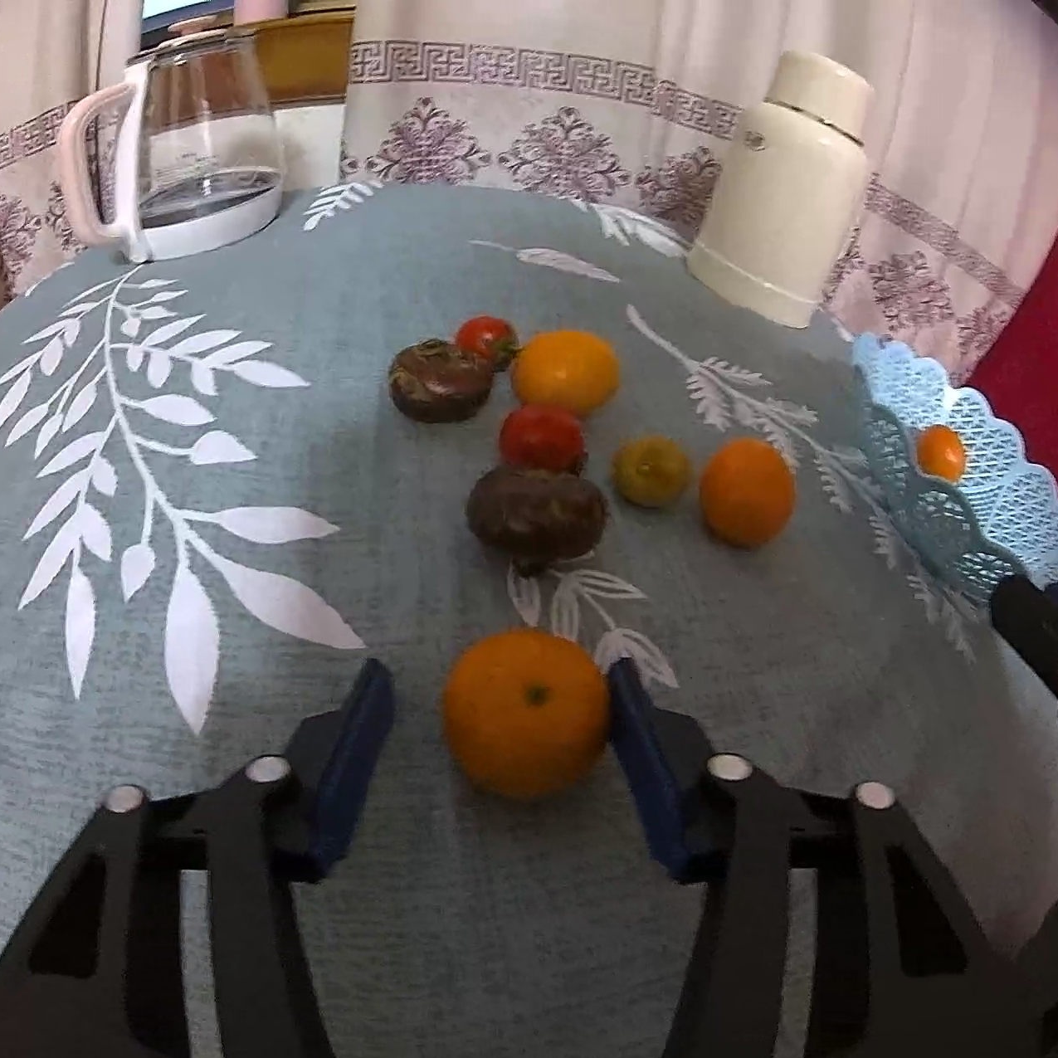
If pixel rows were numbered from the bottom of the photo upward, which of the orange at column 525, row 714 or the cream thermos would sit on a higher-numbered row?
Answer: The cream thermos.
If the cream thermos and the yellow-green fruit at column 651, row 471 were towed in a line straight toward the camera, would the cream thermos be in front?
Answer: No.
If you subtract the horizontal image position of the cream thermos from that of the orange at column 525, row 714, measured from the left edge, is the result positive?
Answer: No.
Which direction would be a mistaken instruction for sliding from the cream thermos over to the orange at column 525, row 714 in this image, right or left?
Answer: Right.
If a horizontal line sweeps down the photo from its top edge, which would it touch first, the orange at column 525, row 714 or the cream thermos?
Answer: The cream thermos.
